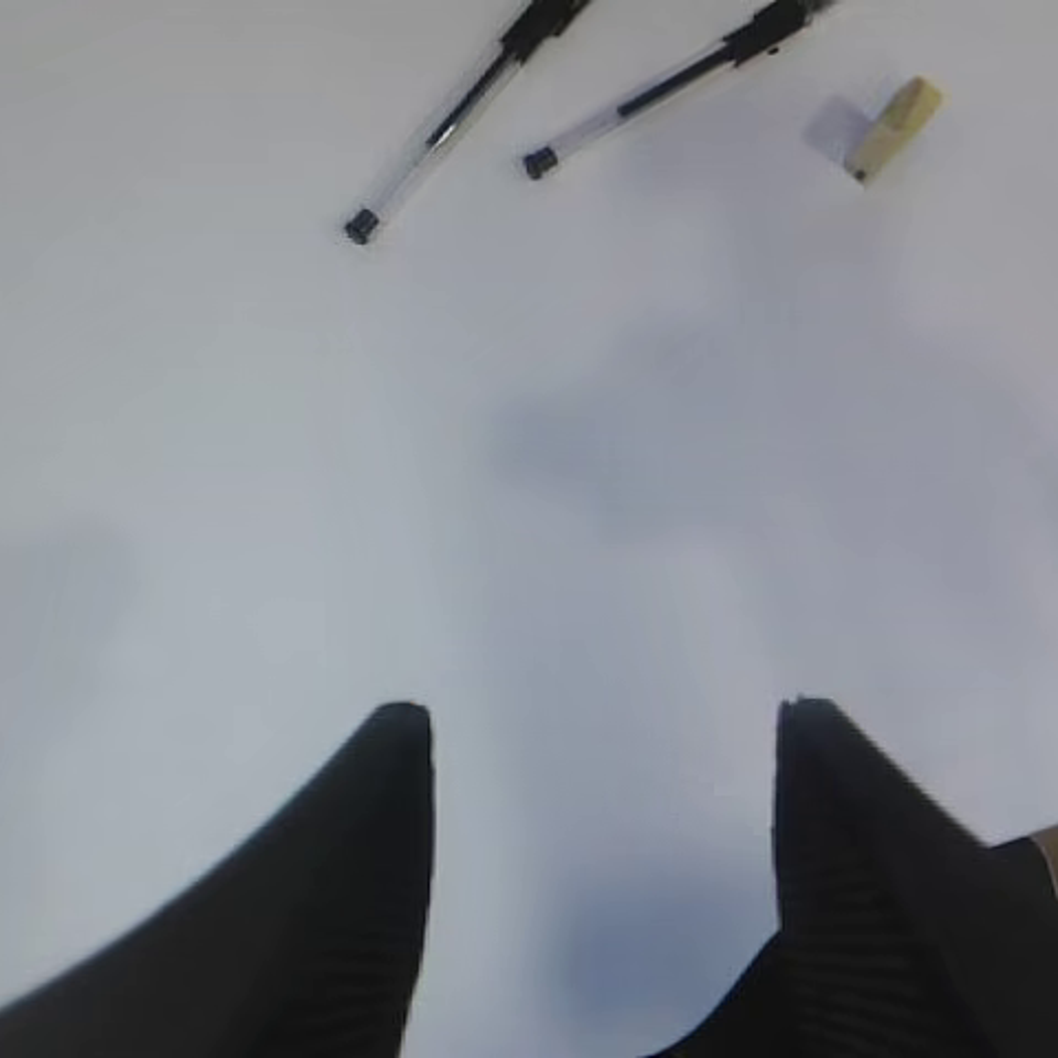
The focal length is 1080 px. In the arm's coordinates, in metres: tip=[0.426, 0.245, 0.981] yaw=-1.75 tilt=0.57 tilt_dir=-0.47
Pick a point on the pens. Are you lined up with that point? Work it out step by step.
Pens: pixel (468, 109)
Where the gripper would land: (468, 721)
Gap right in the image ≈ -0.005 m
Gap up in the image ≈ 0.196 m
Image right, in the arm's axes = (cos(yaw), sin(yaw)) = (cos(-1.75), sin(-1.75)) = (-0.178, -0.984)
Image up, in the arm's axes = (-sin(yaw), cos(yaw)) = (0.984, -0.178)
Move = gap right × image right + gap up × image up = -0.005 × (-0.178, -0.984) + 0.196 × (0.984, -0.178) = (0.194, -0.030) m
Goal = tip + move = (0.426, 0.245) + (0.194, -0.030) = (0.620, 0.215) m
Length of the move = √(0.194² + (-0.030)²) = 0.196 m
Lined up (within 0.02 m)? 0.196 ≥ 0.02, so no
